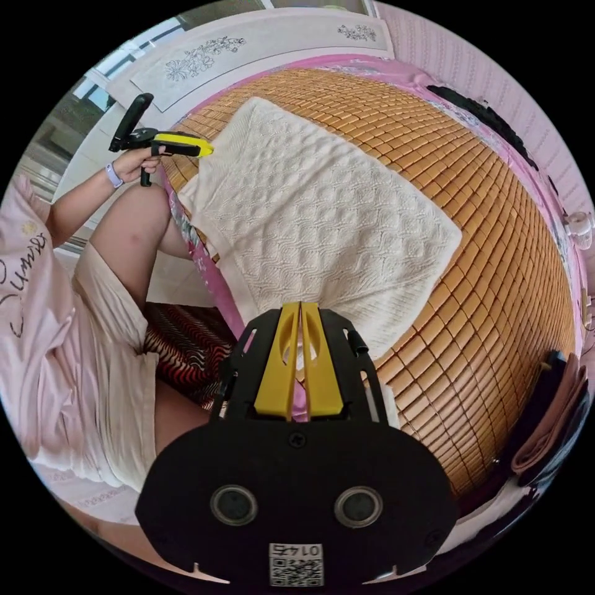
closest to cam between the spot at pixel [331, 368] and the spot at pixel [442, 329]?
That would be the spot at pixel [331, 368].
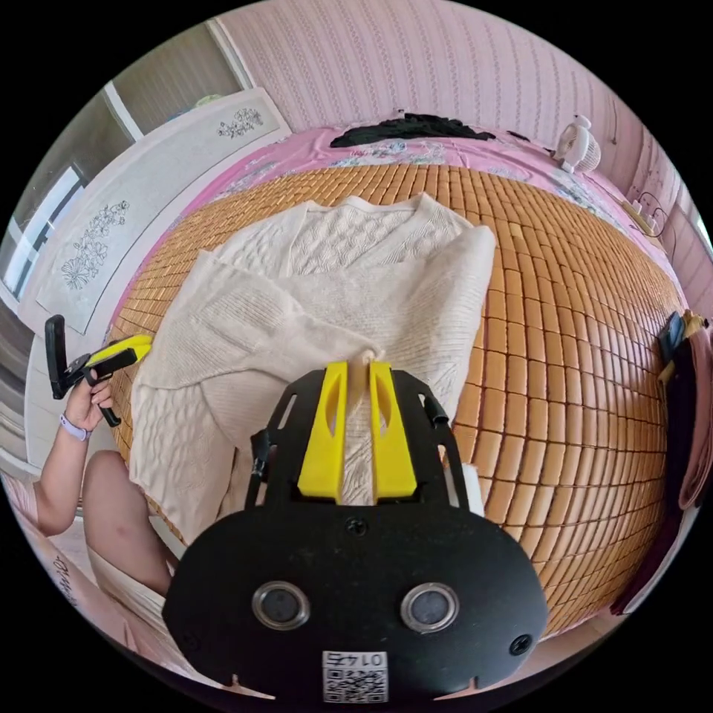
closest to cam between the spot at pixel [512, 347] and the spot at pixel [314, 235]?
That would be the spot at pixel [512, 347].
